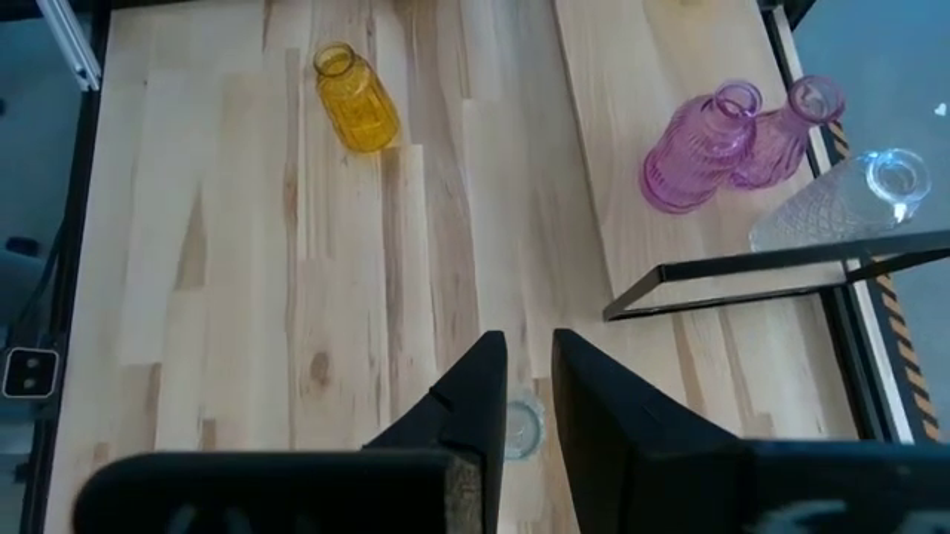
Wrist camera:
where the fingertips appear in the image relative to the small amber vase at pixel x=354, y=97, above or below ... below
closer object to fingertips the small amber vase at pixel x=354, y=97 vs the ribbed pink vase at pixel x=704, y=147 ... ribbed pink vase
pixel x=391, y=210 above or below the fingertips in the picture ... above
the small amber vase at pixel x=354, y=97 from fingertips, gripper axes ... left by 12.9 cm, then up by 4.7 cm, then forward by 36.0 cm
